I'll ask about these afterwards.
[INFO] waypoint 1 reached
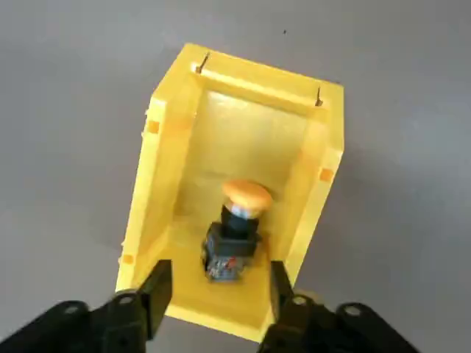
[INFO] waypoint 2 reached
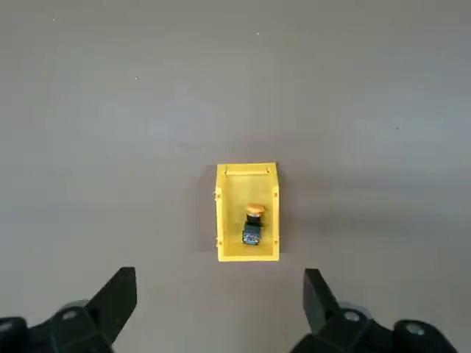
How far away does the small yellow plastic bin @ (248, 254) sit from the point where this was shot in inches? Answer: approx. 21.8 in
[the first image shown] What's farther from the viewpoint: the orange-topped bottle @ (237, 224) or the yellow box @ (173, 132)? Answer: the orange-topped bottle
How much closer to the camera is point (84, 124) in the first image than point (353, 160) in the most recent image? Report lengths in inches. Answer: 13.6 in
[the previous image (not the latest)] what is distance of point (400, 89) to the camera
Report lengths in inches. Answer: approx. 8.6 in
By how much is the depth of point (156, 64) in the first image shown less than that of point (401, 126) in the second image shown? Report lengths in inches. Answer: 13.8 in
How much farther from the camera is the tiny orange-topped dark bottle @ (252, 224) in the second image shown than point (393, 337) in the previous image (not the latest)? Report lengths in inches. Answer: 19.6 in
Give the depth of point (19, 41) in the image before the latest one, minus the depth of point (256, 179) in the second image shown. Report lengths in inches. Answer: -14.3 in
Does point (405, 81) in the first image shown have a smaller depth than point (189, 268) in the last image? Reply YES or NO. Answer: YES
